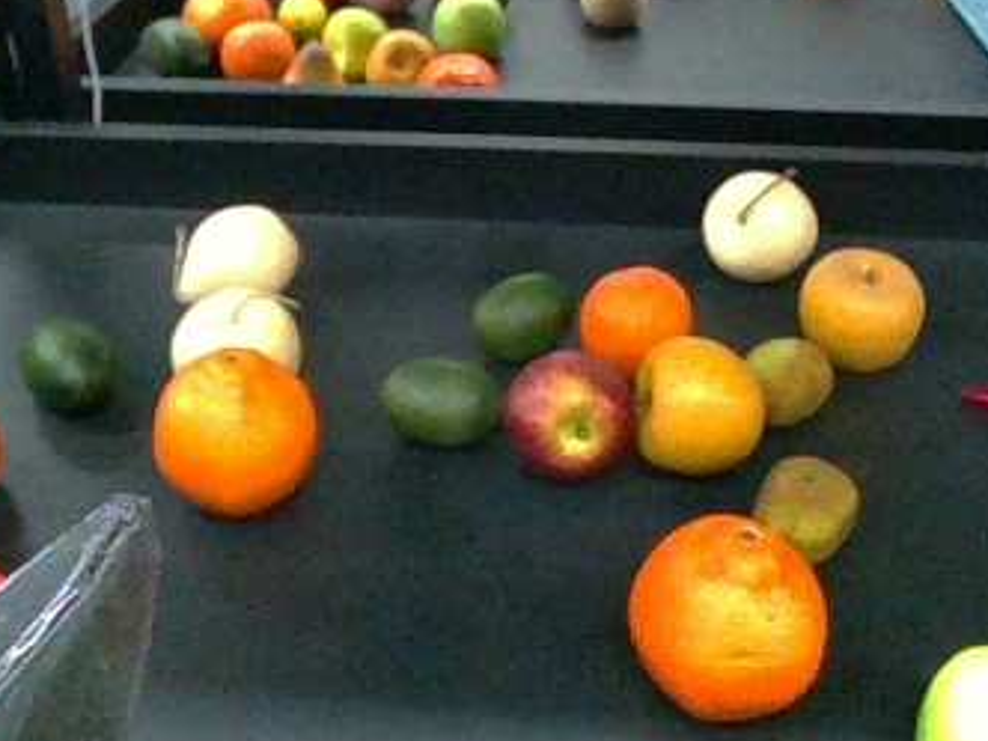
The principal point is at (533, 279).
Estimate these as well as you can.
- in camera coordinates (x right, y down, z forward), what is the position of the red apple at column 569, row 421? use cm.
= [2.3, 8.6, 72.0]
